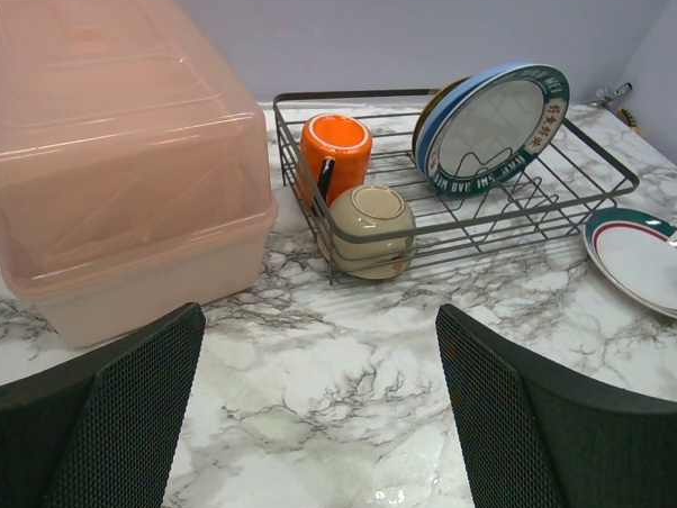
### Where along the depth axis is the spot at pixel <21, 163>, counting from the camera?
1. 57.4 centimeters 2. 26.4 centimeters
2.

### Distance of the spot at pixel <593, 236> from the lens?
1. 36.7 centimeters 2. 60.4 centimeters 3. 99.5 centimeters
2.

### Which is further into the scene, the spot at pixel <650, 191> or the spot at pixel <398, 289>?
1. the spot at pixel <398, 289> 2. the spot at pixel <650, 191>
2.

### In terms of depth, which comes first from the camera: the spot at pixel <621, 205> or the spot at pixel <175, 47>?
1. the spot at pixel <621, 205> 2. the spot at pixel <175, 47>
2.

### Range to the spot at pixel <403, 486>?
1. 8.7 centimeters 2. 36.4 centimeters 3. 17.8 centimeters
2.

